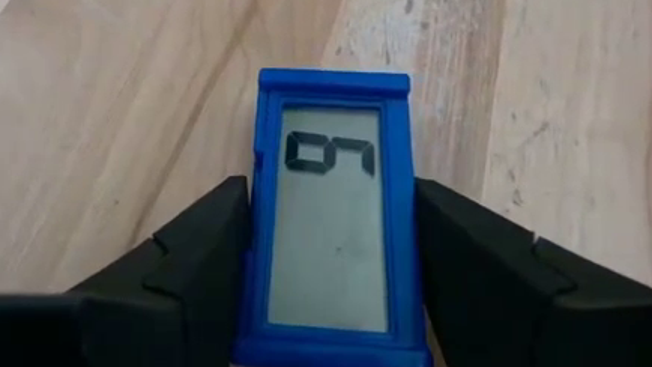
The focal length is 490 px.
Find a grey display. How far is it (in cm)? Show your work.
Position in the image: (326, 288)
Opposite edges: (327, 109), (327, 327)
Size in the image = 327 - 109 = 218 px
Physical size ≈ 4.4 cm
Distance from the camera = focal length × physical size / size in the image = 490 × 4.4 / 218 = 9.9 cm
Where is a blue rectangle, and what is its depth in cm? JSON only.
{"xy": [389, 352], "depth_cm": 8.3}
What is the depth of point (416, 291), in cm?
8.8
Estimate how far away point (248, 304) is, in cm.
8.9
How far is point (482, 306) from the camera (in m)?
0.071
